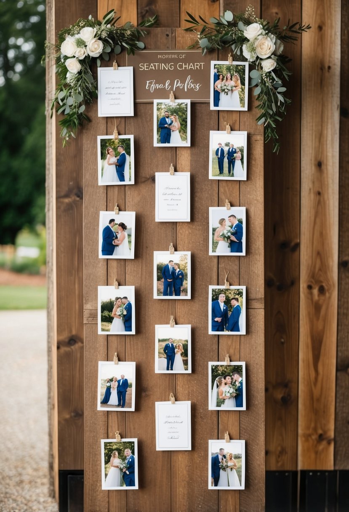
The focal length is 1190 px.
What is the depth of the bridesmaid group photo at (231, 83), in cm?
354.3
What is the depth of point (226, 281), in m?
3.560
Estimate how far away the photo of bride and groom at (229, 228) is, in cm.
355.5
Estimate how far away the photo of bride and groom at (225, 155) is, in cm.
355.0
